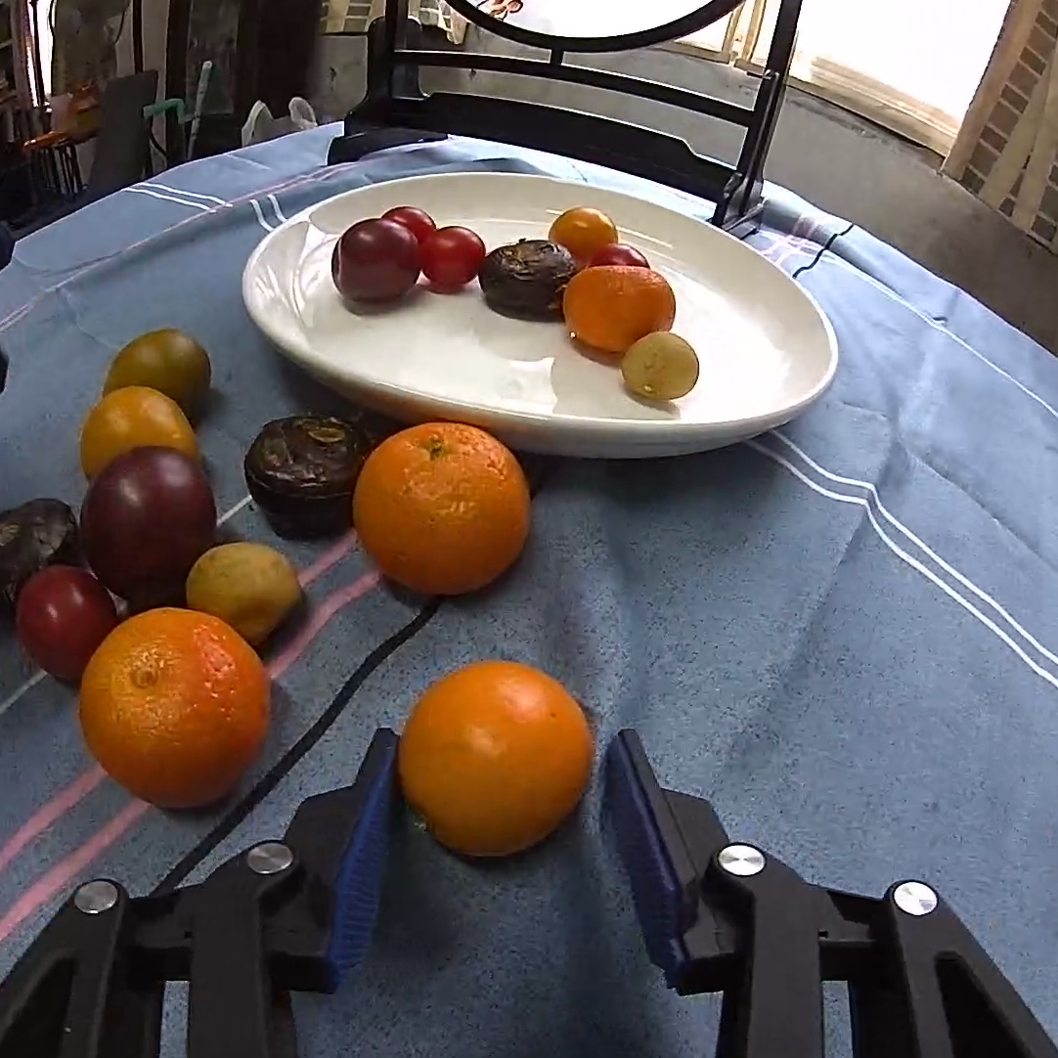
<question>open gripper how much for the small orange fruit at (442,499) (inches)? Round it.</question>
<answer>about 2 in</answer>
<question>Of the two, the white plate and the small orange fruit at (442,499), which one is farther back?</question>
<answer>the white plate</answer>
